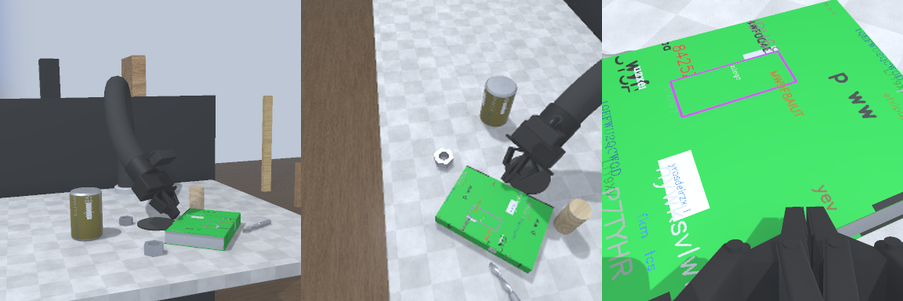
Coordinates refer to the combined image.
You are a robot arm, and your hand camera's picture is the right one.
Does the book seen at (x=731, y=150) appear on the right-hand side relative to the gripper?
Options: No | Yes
No
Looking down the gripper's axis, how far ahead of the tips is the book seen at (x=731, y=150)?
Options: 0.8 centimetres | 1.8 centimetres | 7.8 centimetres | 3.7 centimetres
3.7 centimetres
